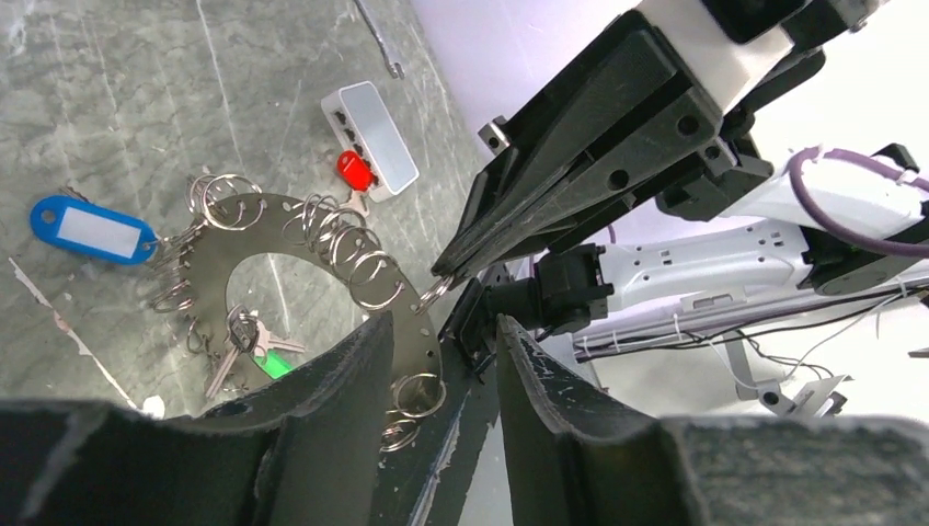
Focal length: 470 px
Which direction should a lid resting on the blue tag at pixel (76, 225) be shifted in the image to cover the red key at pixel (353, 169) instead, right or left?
right

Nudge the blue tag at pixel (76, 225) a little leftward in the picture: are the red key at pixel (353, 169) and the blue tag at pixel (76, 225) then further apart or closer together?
further apart

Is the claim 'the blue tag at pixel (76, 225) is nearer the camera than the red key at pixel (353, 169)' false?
no

